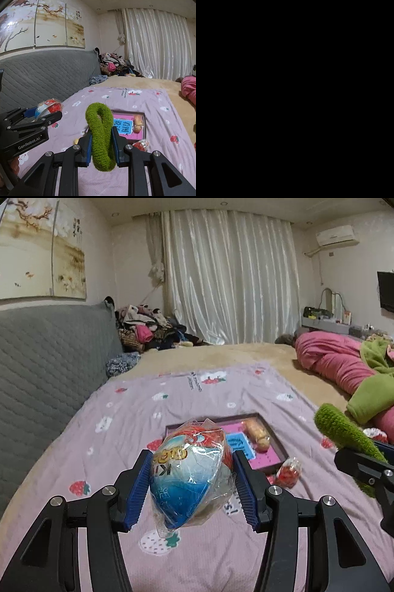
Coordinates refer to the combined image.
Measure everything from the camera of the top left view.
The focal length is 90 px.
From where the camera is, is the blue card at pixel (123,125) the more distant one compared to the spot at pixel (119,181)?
yes
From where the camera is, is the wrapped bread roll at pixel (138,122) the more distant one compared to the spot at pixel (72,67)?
no
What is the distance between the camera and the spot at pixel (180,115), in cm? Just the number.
44.9
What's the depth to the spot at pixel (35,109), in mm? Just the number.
161
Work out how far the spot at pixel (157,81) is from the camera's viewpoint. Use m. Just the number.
1.262
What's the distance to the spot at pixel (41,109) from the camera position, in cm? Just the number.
15.5
